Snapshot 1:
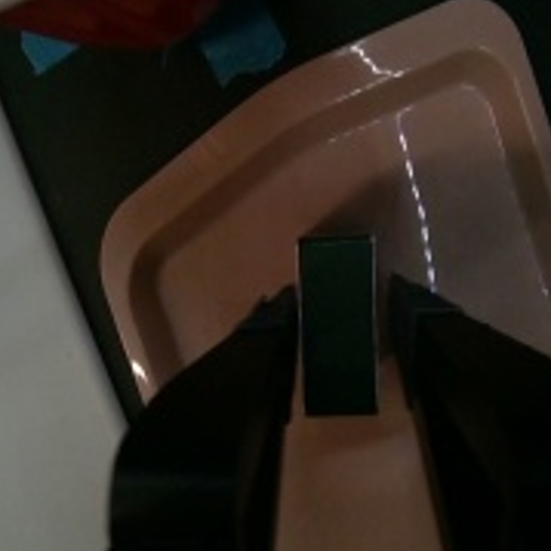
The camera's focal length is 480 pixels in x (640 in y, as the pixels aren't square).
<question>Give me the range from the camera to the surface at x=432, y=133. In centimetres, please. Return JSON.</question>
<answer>{"result_cm": 16}</answer>
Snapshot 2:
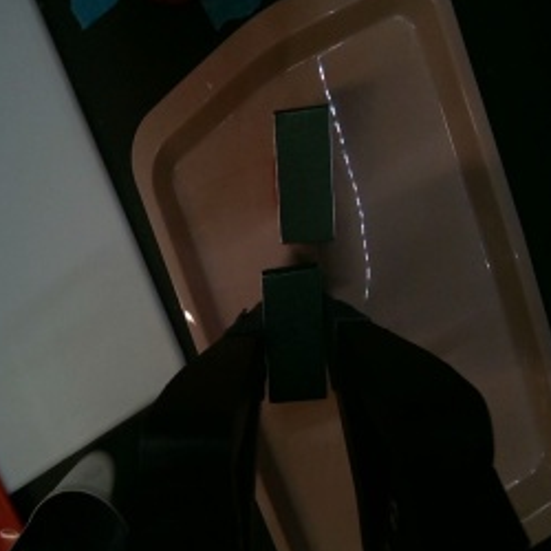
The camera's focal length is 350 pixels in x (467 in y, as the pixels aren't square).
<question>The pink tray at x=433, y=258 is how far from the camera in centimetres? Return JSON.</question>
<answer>{"result_cm": 16}</answer>
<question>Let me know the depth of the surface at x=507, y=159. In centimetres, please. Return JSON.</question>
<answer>{"result_cm": 16}</answer>
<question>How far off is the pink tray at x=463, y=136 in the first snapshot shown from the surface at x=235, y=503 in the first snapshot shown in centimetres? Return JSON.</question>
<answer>{"result_cm": 12}</answer>
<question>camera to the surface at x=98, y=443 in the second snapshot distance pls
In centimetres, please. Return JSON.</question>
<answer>{"result_cm": 18}</answer>
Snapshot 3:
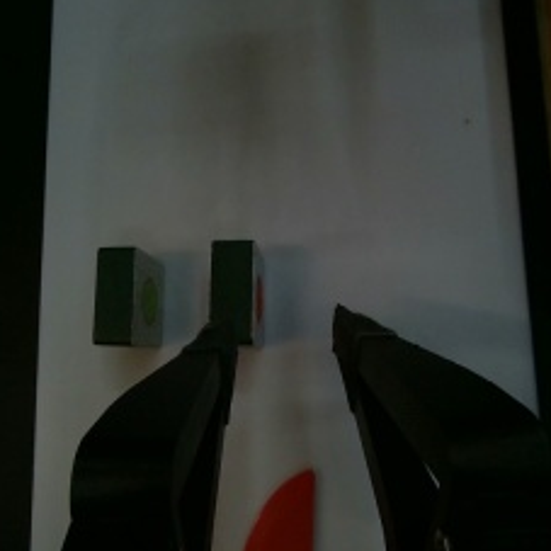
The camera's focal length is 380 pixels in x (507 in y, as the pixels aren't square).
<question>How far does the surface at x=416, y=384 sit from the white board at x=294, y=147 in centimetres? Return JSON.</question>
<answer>{"result_cm": 16}</answer>
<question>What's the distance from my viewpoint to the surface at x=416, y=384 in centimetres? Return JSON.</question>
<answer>{"result_cm": 9}</answer>
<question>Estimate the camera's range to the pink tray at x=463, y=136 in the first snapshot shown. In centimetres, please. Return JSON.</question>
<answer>{"result_cm": 16}</answer>
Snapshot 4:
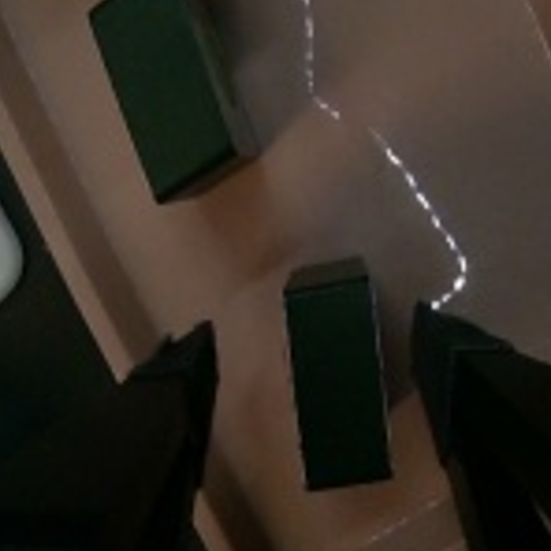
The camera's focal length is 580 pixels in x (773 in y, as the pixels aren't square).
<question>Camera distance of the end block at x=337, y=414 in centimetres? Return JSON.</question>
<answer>{"result_cm": 13}</answer>
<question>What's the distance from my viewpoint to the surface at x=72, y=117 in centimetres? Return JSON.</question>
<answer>{"result_cm": 17}</answer>
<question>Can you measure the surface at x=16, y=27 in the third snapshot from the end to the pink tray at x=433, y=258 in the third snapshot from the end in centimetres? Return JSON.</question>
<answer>{"result_cm": 21}</answer>
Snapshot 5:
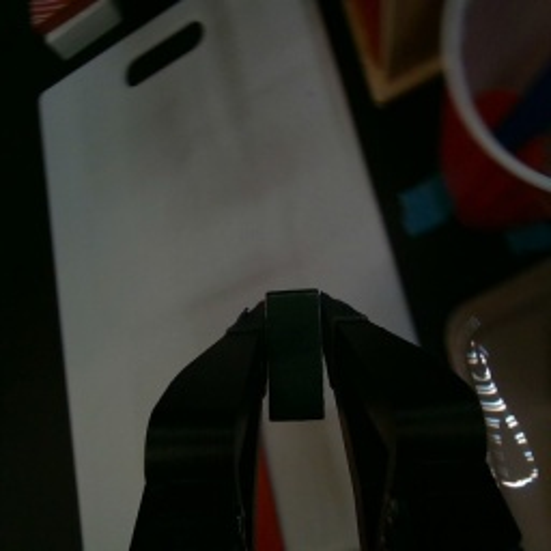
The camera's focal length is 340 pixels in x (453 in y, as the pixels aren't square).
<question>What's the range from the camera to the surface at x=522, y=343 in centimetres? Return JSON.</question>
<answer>{"result_cm": 20}</answer>
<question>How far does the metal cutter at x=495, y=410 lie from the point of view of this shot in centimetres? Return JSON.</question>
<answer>{"result_cm": 20}</answer>
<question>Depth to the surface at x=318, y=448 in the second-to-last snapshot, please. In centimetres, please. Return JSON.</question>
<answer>{"result_cm": 13}</answer>
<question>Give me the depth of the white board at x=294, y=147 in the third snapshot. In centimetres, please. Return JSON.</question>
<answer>{"result_cm": 22}</answer>
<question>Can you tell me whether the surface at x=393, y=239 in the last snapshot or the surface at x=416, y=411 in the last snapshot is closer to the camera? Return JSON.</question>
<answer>{"result": "surface at x=416, y=411 in the last snapshot"}</answer>
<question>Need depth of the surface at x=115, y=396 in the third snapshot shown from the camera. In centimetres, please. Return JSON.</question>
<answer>{"result_cm": 21}</answer>
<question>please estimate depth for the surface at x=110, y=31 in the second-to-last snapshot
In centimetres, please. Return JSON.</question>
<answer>{"result_cm": 13}</answer>
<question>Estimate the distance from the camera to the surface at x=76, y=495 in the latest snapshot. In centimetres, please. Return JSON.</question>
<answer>{"result_cm": 27}</answer>
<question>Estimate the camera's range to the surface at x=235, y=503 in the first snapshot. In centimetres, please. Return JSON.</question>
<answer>{"result_cm": 7}</answer>
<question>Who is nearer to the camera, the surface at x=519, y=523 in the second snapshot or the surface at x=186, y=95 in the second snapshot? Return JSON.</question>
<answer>{"result": "surface at x=519, y=523 in the second snapshot"}</answer>
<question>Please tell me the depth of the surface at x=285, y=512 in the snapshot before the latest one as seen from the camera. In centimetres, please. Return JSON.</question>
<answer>{"result_cm": 17}</answer>
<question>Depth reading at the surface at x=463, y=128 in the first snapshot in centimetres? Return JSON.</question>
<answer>{"result_cm": 16}</answer>
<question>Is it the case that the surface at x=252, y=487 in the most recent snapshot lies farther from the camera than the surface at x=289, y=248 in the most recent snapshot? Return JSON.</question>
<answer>{"result": false}</answer>
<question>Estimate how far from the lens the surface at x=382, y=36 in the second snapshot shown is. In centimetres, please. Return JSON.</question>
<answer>{"result_cm": 15}</answer>
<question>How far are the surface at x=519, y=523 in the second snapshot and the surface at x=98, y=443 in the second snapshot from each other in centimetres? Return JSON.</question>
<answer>{"result_cm": 18}</answer>
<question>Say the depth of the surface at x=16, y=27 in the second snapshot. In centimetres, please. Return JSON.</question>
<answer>{"result_cm": 16}</answer>
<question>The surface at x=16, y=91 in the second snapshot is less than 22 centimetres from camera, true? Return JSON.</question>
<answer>{"result": true}</answer>
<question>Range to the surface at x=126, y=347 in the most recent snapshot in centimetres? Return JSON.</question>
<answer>{"result_cm": 27}</answer>
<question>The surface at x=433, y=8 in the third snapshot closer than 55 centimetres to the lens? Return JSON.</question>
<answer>{"result": true}</answer>
